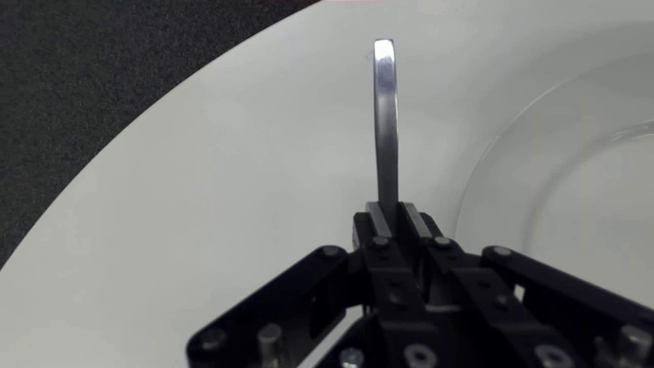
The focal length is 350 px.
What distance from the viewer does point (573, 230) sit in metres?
0.211

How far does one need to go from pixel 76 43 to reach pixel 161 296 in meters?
1.701

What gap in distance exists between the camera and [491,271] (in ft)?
0.336

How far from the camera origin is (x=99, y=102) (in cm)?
143.8

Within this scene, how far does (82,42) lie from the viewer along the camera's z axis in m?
1.506

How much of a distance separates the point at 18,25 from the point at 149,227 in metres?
1.994

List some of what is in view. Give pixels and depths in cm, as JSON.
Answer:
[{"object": "shiny handle", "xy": [385, 112], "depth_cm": 17.0}]

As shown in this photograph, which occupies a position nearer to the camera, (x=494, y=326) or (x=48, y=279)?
(x=494, y=326)

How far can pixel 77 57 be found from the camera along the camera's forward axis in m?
1.503

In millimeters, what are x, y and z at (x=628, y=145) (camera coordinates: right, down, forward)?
(185, -23, 211)

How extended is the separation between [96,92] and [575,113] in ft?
5.510

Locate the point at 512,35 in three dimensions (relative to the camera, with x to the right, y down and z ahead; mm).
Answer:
(133, -104, 244)

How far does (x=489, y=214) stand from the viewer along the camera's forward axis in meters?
0.212

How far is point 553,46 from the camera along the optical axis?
23.7 centimetres

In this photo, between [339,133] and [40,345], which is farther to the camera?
[40,345]

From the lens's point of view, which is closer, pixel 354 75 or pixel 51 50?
pixel 354 75

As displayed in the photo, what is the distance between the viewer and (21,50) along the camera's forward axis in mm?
1597

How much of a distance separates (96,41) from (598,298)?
1.843 m
